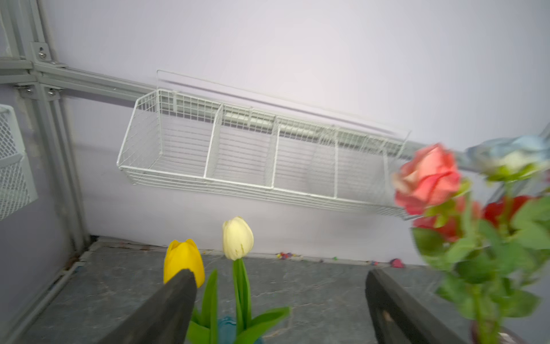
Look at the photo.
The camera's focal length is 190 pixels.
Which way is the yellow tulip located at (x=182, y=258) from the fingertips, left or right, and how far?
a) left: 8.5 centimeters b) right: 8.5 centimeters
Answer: a) left: 8.5 centimeters
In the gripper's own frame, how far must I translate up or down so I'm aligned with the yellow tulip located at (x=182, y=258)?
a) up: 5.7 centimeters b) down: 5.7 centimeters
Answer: b) down: 5.7 centimeters
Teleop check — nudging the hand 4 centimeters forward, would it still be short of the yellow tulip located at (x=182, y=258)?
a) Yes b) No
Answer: a) Yes
